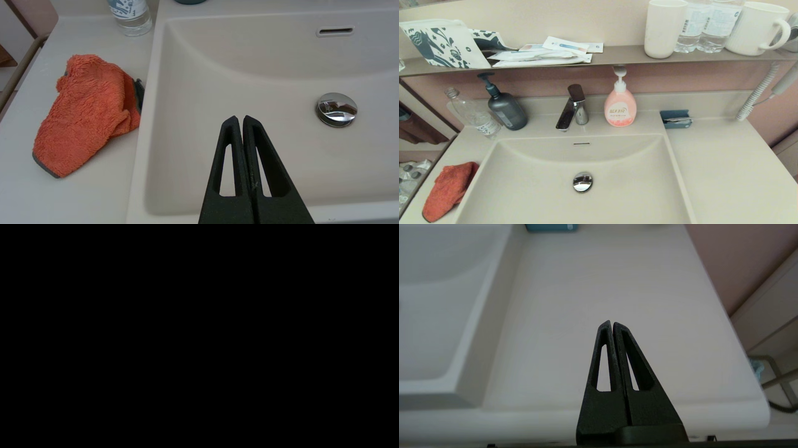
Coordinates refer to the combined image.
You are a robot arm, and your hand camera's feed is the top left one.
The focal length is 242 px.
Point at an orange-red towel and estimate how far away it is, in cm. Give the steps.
Pixel: (87, 112)
Opposite edges: (60, 177), (116, 65)
Apparent span = √((116 - 60)² + (177 - 65)²) = 125 px
Real span ≈ 16.6 cm
Distance = focal length × real span / apparent span = 242 × 16.6 / 125 = 32.1 cm
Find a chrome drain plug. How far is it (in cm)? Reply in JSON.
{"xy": [336, 109], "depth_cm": 41.8}
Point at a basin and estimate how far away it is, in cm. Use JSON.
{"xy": [241, 79], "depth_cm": 46.2}
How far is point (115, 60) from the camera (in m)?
0.427
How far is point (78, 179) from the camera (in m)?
0.303
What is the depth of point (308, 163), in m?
0.361
